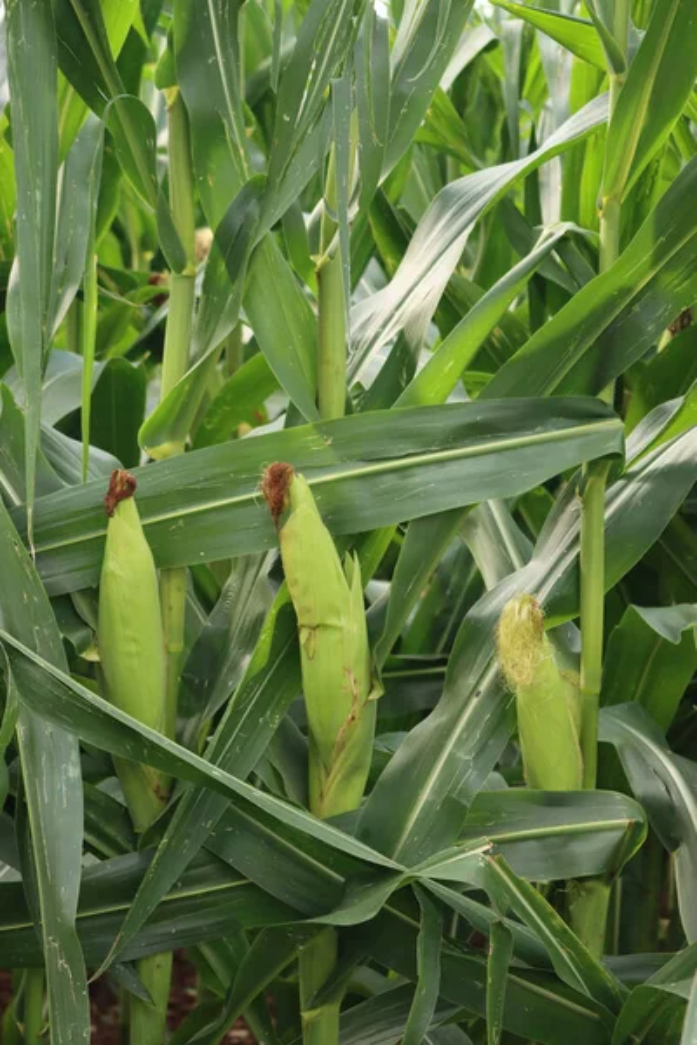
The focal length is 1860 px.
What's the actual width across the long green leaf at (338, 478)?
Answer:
~8 cm
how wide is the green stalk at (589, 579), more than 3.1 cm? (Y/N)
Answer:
N
